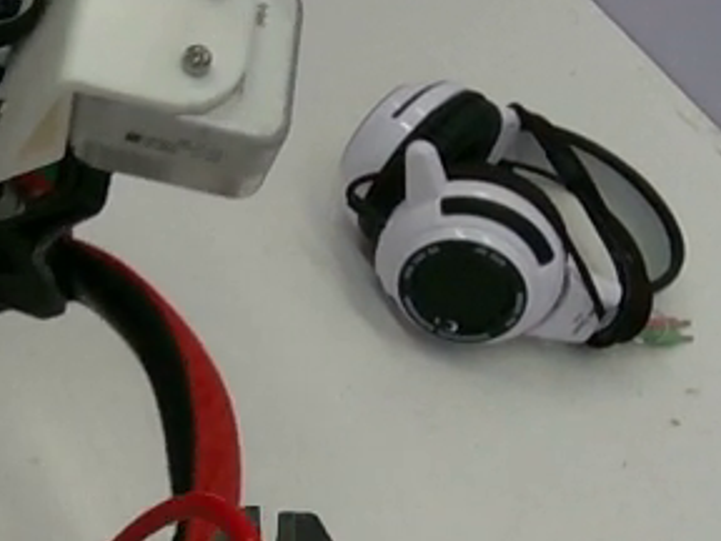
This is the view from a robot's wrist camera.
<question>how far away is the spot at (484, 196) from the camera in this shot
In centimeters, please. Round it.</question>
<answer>Estimated at 50 centimeters.</answer>
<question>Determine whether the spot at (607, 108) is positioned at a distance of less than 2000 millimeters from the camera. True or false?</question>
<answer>True</answer>
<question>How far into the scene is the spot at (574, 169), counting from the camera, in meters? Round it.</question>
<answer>Close to 0.58 meters.</answer>
